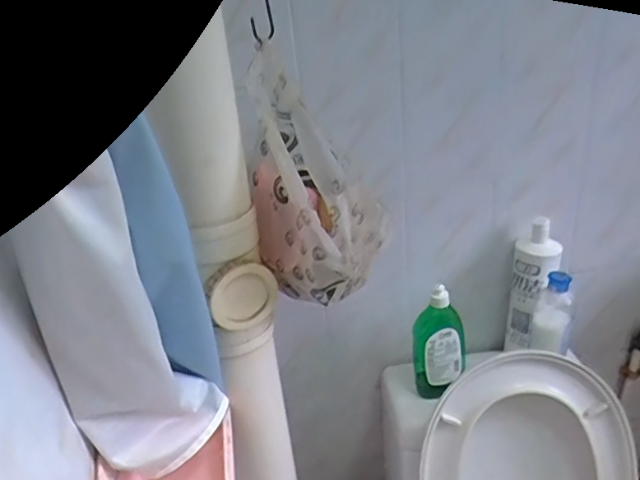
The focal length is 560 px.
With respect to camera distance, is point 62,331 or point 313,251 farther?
point 313,251

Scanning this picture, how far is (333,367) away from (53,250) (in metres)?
0.802

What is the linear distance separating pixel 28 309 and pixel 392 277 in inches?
27.03

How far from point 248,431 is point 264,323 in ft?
0.593

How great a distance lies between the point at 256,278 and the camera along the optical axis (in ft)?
2.296

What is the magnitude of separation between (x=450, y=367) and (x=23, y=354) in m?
0.662

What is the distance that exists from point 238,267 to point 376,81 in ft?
1.139

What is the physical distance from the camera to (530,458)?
88.1 cm

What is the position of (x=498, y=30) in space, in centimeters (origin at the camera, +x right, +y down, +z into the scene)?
(24.3, -28.7, 75.9)

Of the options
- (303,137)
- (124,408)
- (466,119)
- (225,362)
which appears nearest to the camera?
(124,408)

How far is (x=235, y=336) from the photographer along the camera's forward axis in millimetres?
734

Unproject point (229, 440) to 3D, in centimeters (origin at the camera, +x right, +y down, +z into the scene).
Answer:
(-12.2, 26.9, 74.7)

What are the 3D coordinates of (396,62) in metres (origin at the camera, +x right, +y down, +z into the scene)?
(0.109, -0.251, 0.789)

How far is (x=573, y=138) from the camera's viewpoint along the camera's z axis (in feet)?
3.059

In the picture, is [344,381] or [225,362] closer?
[225,362]

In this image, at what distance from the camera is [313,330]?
3.743 feet

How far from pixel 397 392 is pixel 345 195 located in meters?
0.457

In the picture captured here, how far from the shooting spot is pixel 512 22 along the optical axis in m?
0.709

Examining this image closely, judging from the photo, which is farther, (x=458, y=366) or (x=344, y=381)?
(x=344, y=381)

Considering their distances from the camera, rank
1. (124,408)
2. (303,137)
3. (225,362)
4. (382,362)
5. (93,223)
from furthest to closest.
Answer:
1. (382,362)
2. (225,362)
3. (303,137)
4. (124,408)
5. (93,223)

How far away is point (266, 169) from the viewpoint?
0.719 metres

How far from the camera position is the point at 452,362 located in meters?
0.938

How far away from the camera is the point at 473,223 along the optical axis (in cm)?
93.6
